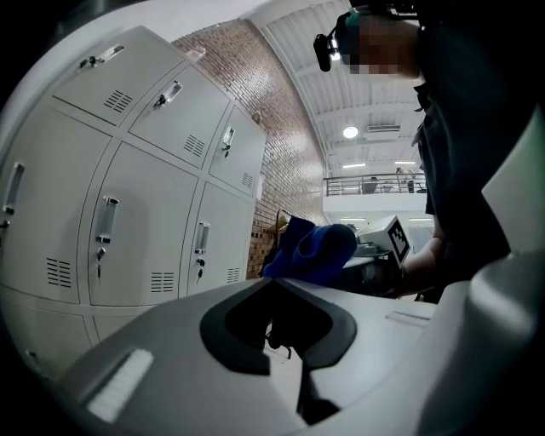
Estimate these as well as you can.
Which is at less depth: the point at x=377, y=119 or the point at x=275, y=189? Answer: point at x=275, y=189
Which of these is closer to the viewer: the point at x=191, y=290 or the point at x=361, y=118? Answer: point at x=191, y=290
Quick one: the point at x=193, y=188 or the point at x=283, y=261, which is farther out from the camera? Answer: point at x=193, y=188
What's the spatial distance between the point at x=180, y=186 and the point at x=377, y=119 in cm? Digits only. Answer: 615.7
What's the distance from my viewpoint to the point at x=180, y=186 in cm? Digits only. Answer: 34.5
